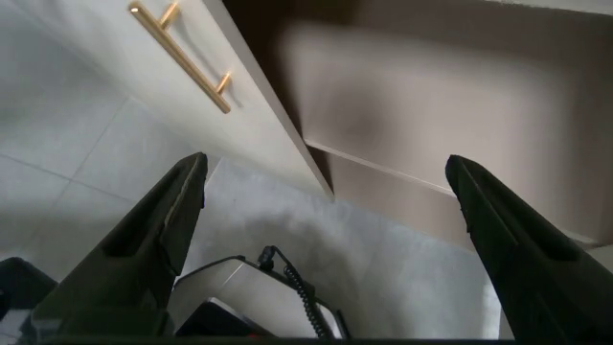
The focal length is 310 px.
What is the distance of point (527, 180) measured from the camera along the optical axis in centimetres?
36.5

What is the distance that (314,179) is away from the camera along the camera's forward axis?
621 mm

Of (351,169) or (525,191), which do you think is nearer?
(525,191)

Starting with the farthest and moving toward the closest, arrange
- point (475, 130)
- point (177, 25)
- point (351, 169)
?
point (351, 169)
point (475, 130)
point (177, 25)

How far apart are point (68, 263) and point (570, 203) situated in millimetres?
930

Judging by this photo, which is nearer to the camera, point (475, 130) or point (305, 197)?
point (475, 130)

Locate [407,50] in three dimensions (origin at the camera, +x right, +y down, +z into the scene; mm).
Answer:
(152, -183, 467)

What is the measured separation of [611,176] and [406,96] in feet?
0.812

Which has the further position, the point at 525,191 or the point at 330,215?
the point at 330,215

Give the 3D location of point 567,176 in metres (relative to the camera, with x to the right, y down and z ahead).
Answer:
(0.300, 0.005, 0.356)

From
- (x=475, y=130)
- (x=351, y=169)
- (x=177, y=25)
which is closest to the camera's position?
(x=177, y=25)

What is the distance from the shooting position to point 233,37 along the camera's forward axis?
264 mm

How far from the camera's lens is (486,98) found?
0.416m

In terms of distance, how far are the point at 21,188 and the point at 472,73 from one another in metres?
0.780

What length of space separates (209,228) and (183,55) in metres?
0.730

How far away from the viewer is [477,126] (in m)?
0.404

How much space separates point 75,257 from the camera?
716mm

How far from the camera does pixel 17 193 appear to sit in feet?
1.843

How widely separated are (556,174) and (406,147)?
17.0 centimetres

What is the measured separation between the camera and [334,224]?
837 mm

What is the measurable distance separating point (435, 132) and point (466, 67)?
0.113 meters

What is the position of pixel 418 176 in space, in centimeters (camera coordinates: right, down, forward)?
(14.4, 0.6, 40.0)

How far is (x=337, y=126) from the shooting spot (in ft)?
1.484
